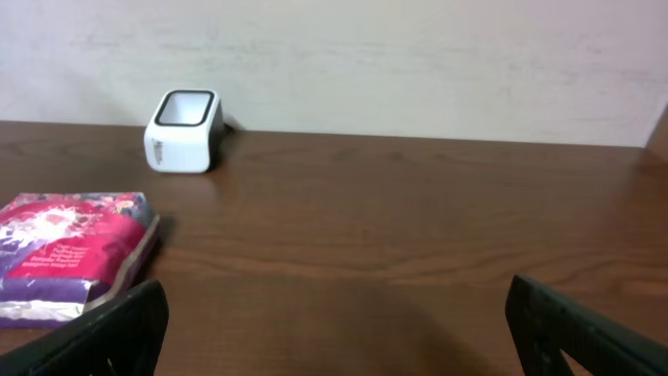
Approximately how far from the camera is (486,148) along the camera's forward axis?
1.919 ft

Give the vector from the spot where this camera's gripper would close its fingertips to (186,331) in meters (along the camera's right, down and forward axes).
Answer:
(-0.115, 0.081, 0.174)

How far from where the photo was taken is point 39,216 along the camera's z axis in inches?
11.24

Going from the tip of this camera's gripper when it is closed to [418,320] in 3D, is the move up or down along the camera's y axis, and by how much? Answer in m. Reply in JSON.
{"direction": "down", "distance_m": 0.077}

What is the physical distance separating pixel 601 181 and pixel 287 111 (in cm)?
50.5

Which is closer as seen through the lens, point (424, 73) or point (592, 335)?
point (592, 335)

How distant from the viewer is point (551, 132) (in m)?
0.605

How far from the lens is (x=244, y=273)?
12.74 inches

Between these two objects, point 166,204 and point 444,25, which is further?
point 444,25

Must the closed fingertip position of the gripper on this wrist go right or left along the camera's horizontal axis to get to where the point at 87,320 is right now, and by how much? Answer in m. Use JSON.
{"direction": "left", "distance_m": 0.051}

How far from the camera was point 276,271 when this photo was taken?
32.7cm

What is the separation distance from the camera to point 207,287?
307 mm

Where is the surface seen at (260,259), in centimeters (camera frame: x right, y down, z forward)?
(-7.1, 7.3, 33.9)

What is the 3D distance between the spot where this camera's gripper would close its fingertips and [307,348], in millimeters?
188

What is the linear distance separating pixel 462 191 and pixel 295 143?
0.913 feet

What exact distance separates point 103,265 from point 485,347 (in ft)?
0.984

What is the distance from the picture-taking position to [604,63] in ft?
1.786

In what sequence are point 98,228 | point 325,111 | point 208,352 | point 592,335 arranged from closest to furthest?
1. point 592,335
2. point 208,352
3. point 98,228
4. point 325,111

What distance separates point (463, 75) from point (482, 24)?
0.079 metres

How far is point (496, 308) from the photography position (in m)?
0.296

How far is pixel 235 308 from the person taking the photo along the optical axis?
0.288 metres

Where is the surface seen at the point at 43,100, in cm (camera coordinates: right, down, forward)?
(-51.0, -15.2, 59.5)

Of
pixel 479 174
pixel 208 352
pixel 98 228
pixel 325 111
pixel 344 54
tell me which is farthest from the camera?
pixel 325 111

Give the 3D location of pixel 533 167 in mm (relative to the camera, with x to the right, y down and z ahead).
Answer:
(319, -30, 529)

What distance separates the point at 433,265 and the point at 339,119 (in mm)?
339

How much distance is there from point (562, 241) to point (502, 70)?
30.7 cm

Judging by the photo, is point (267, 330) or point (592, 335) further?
point (267, 330)
